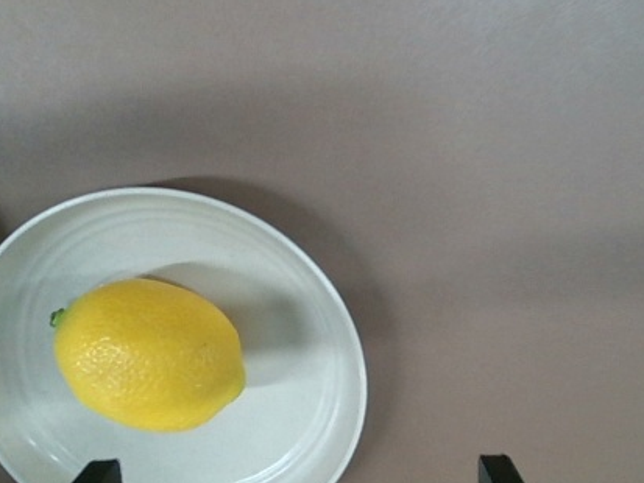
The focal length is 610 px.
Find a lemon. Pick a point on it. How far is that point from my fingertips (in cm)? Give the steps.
Where the fingertips would meet: pixel (302, 465), depth ~ 16.4 cm
Lemon: pixel (150, 354), depth ~ 24.0 cm
Ahead = object depth - fingertip depth = 24.0 - 16.4 = 7.6 cm
Right of the fingertips ~ -6.6 cm
Down from the fingertips ~ -1.6 cm
Total distance = sqrt(ahead**2 + right**2 + down**2) = sqrt(7.6**2 + (-6.6)**2 + (-1.6)**2) = 10.2 cm
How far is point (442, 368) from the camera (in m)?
0.308
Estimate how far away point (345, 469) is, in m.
0.329
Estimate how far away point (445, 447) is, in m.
0.322
